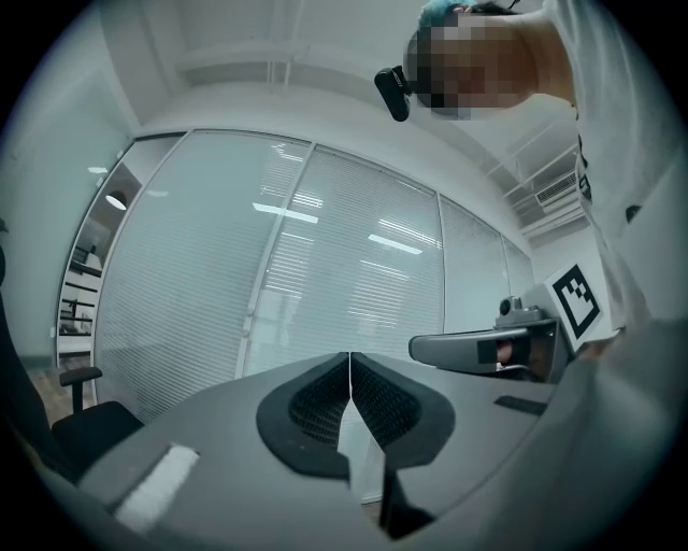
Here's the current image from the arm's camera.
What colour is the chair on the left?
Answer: The chair is black.
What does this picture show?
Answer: A fisheye view from a gripper shows its dark jaws in an office with glass partitions and blinds, with a person whose face is blurred leaning in at the upper right.
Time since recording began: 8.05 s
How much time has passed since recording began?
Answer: 8.05 seconds
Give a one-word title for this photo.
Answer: Office
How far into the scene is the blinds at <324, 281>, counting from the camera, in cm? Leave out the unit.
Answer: 79.1
